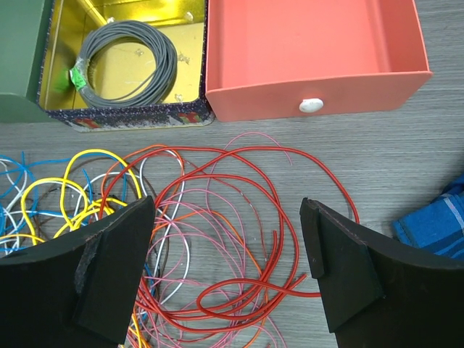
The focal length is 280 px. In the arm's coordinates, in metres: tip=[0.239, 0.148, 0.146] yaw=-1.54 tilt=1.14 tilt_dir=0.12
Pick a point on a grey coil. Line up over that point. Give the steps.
Grey coil: at (143, 32)
Spot straight below the gripper: (253, 226)
Error right in the picture ≈ -0.122 m
Error up in the picture ≈ 0.218 m
Picture right, in the arm's axes = (cos(yaw), sin(yaw)) = (cos(-1.54), sin(-1.54)) = (0.031, -1.000)
Picture up, in the arm's axes = (-sin(yaw), cos(yaw)) = (1.000, 0.031)
Move = error right × picture right + error up × picture up = -0.122 × (0.031, -1.000) + 0.218 × (1.000, 0.031) = (0.214, 0.129) m
Target = tip + move = (0.239, 0.148) + (0.214, 0.129) = (0.453, 0.277) m
Distance to move = √(0.214² + 0.129²) = 0.250 m
Lined up to begin with (within 0.02 m)? 0.250 ≥ 0.02, so no
